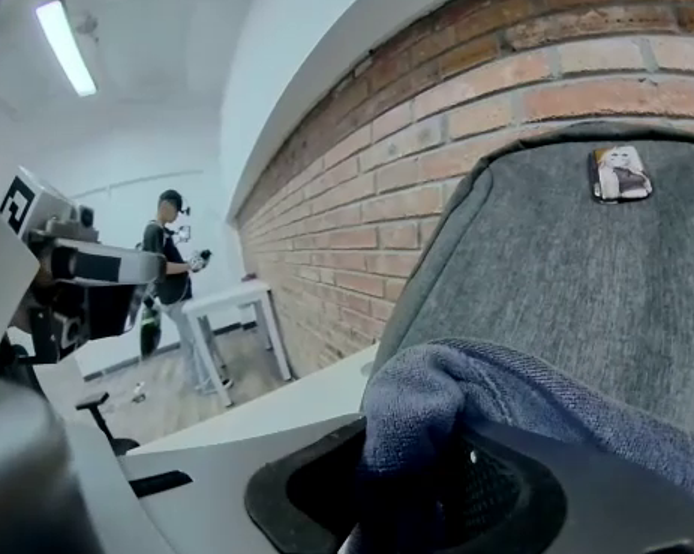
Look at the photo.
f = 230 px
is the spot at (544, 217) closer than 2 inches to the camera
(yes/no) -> no
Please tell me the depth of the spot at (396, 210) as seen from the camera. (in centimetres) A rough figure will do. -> 44 centimetres
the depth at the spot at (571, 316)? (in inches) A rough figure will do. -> 3 inches
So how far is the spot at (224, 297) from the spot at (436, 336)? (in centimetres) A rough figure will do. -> 172 centimetres
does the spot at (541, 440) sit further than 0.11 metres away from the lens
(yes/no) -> no
